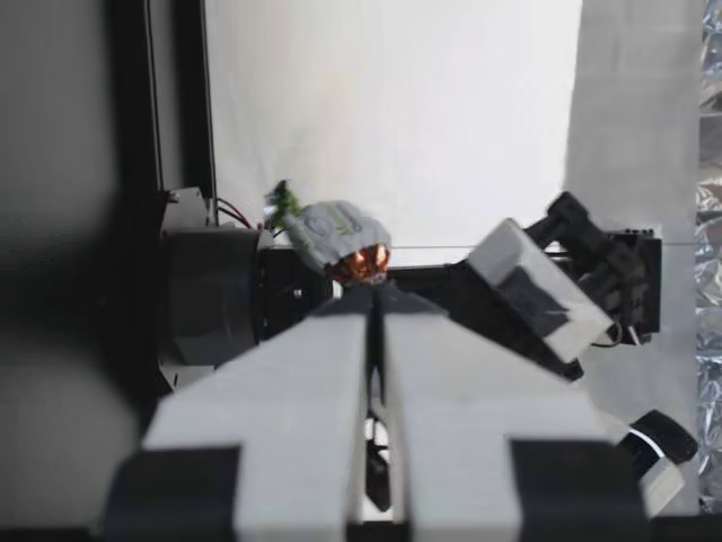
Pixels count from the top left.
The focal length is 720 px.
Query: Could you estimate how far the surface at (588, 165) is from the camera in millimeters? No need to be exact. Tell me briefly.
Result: Somewhere near 1098 mm.
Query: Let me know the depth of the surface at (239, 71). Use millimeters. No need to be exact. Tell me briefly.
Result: Maybe 960 mm.
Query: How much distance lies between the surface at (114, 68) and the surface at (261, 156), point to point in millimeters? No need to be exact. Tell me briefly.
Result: Looks like 442 mm.
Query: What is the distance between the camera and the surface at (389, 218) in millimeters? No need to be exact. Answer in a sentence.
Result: The depth is 1070 mm.
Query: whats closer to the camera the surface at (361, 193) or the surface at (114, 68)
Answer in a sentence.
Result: I'd say the surface at (114, 68).
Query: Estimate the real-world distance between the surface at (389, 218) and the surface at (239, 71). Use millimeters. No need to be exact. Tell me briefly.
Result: Best guess: 297 mm.
